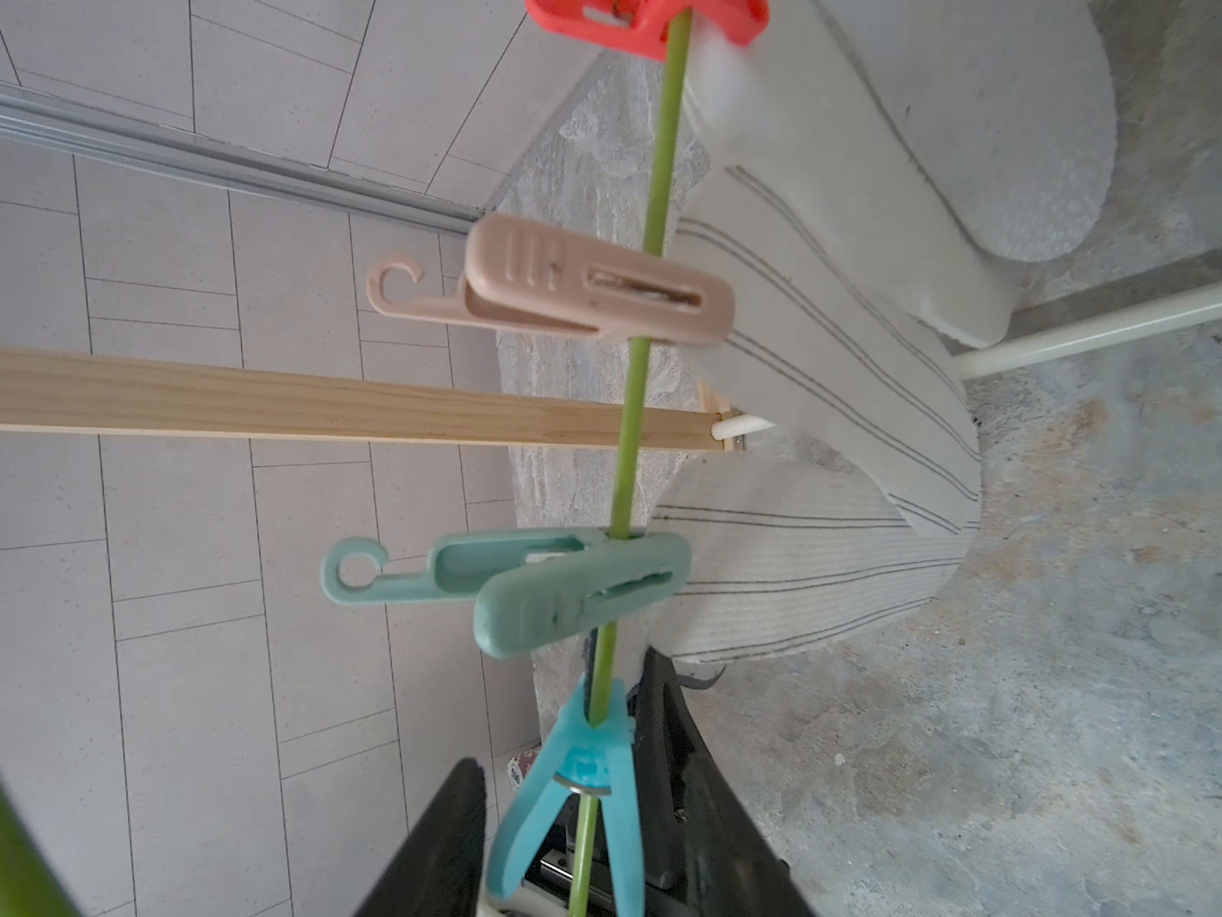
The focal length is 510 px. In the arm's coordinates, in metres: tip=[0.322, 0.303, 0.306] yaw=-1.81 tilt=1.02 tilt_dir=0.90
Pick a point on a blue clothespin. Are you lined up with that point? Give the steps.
Blue clothespin: pixel (580, 777)
Spot straight below the gripper: (1060, 563)
Offset right in the picture ≈ -0.017 m
Offset up in the picture ≈ -0.013 m
Picture right, in the arm's axes = (cos(yaw), sin(yaw)) = (cos(-1.81), sin(-1.81)) = (-0.237, -0.972)
Picture up, in the arm's axes = (-sin(yaw), cos(yaw)) = (0.972, -0.237)
Move = offset right × picture right + offset up × picture up = -0.017 × (-0.237, -0.972) + (-0.013) × (0.972, -0.237) = (-0.009, 0.020) m
Target = tip + move = (0.322, 0.303) + (-0.009, 0.020) = (0.313, 0.323) m
Distance to move = √((-0.009)² + 0.020²) = 0.022 m
Lined up (within 0.02 m)? 0.022 ≥ 0.02, so no
